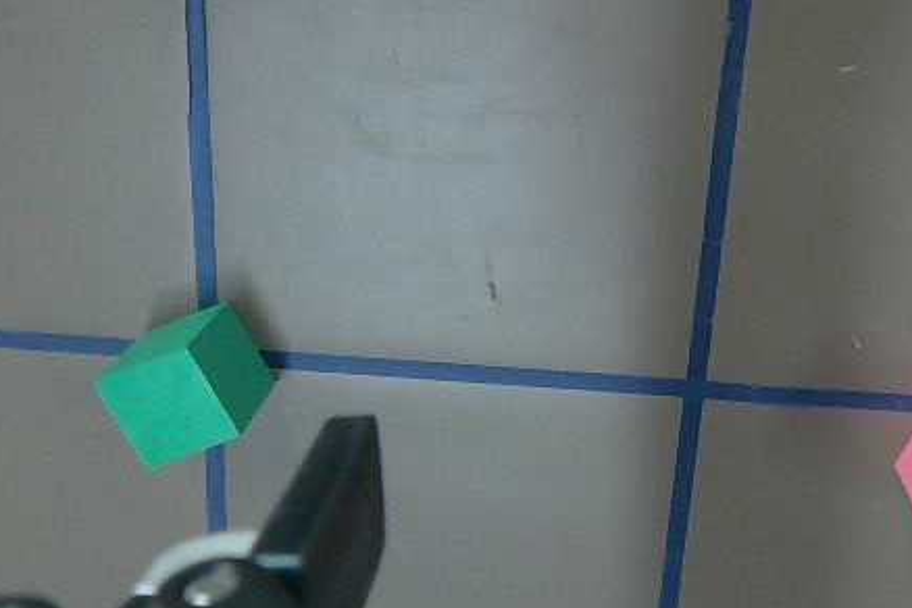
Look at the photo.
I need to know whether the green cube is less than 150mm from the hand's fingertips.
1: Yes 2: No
2
